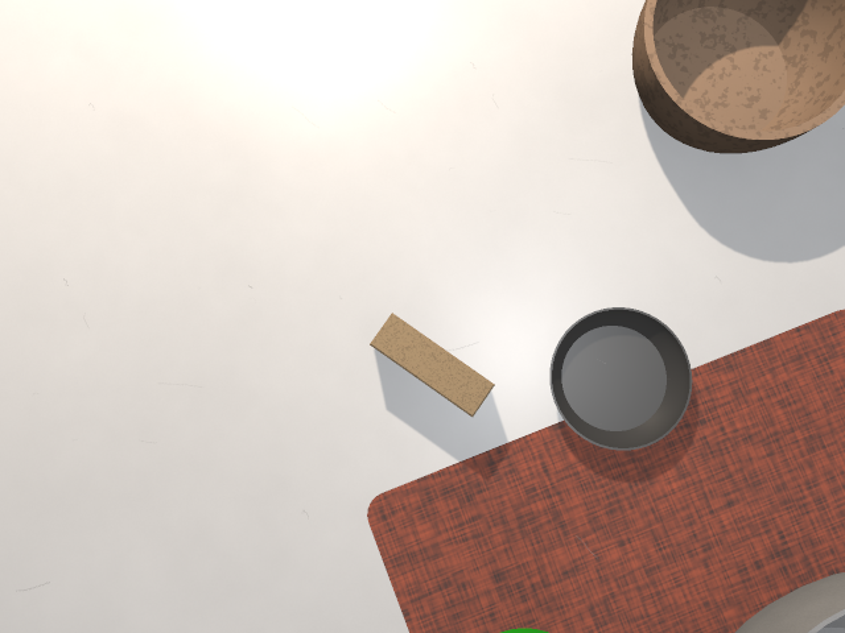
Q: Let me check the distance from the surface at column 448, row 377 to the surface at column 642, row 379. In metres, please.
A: 0.099 meters
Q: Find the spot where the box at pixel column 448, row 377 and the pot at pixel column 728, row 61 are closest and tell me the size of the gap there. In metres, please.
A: 0.148 meters
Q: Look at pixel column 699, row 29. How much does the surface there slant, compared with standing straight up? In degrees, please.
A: 90 degrees
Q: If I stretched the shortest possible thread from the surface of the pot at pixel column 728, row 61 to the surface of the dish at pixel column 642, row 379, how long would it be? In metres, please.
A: 0.084 meters
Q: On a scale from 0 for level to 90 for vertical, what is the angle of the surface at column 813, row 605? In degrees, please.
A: 84 degrees
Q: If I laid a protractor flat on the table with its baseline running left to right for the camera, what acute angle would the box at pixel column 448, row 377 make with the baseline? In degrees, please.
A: 35 degrees
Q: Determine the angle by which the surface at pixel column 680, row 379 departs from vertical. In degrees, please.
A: 34 degrees
